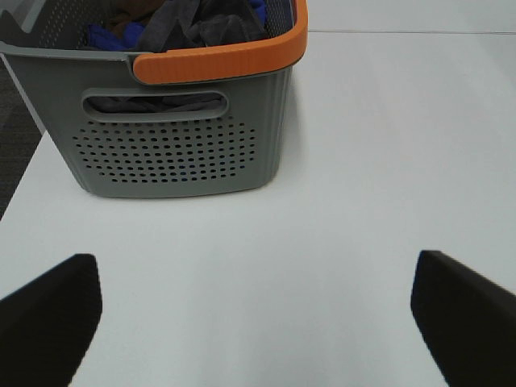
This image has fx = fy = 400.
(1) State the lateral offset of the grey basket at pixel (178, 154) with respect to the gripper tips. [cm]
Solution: Roughly 7.2 cm left.
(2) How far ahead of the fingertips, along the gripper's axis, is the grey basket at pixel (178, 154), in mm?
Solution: I'd say 267 mm.
